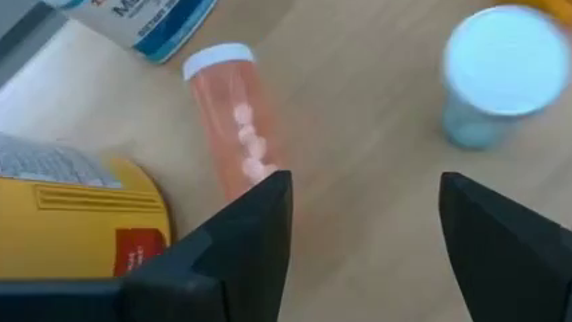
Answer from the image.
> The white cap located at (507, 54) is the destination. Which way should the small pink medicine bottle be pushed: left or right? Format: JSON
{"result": "right"}
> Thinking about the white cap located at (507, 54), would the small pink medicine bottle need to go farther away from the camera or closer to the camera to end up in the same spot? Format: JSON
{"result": "closer"}
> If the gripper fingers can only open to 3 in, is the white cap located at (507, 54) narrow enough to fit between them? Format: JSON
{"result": true}
